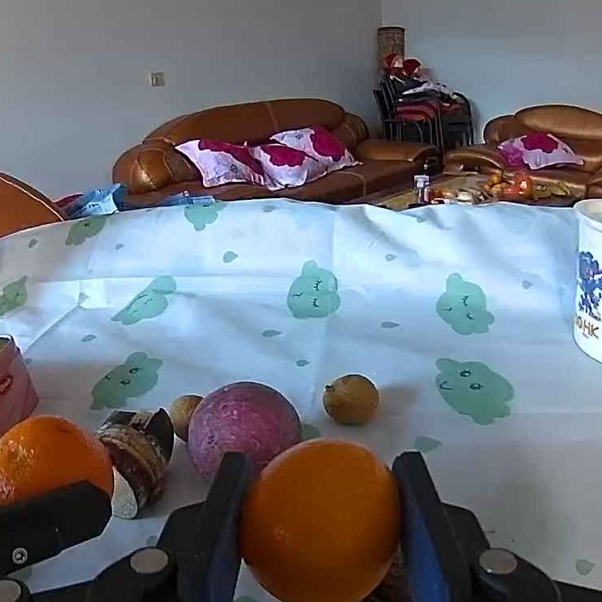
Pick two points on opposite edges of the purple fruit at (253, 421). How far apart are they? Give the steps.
True size ≈ 5.0 cm
Endpoints: (189, 454), (291, 403)
Apparent size = sqrt((291 - 189)^2 + (454 - 403)^2) = 114 px
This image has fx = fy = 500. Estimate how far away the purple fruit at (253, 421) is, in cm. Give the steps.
Depth = focal length * true size / apparent size = 500 * 5.0 / 114 = 21.9 cm
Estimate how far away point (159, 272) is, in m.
0.436
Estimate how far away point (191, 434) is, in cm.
21.3
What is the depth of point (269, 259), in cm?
42.7
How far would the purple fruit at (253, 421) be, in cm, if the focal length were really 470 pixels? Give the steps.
Depth = focal length * true size / apparent size = 470 * 5.0 / 114 = 20.6 cm
